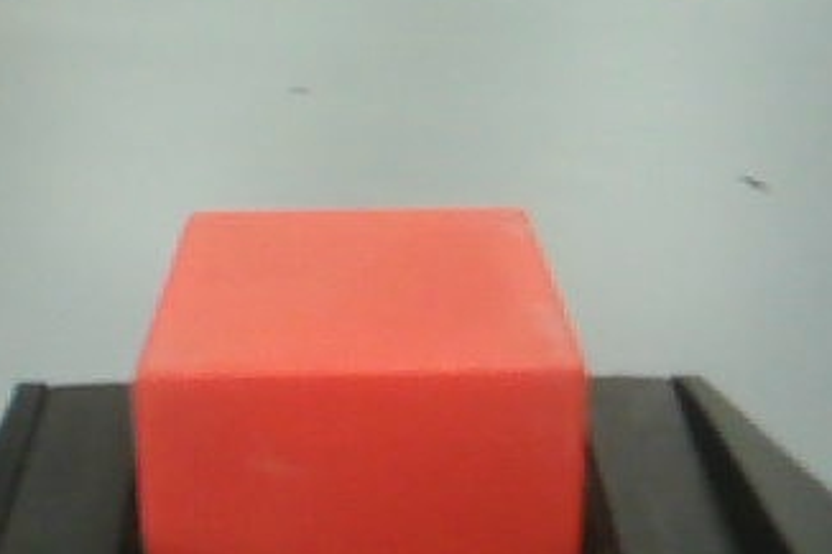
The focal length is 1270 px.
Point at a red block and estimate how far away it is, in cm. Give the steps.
Pixel: (361, 381)
Endpoints: (142, 477), (583, 470)
Size in pixels = sqrt((583 - 142)^2 + (477 - 470)^2) = 441 px
Physical size ≈ 3.5 cm
Depth = focal length * physical size / size in pixels = 1270 * 3.5 / 441 = 10.1 cm
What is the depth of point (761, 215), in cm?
171.8
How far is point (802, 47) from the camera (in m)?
2.099
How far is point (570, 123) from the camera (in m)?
1.916
